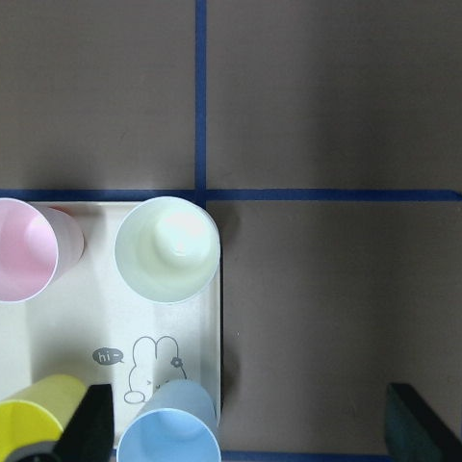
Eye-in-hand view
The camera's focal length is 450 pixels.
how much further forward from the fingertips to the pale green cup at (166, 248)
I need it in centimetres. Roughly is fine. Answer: about 24 centimetres
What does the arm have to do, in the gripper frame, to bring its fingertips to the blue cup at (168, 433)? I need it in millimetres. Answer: 60 millimetres to the left, then 153 millimetres down, then 231 millimetres forward
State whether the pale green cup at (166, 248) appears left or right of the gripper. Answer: left
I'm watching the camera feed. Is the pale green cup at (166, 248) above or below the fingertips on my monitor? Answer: above
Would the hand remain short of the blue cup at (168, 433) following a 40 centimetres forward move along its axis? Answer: no
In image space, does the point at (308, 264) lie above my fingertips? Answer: yes
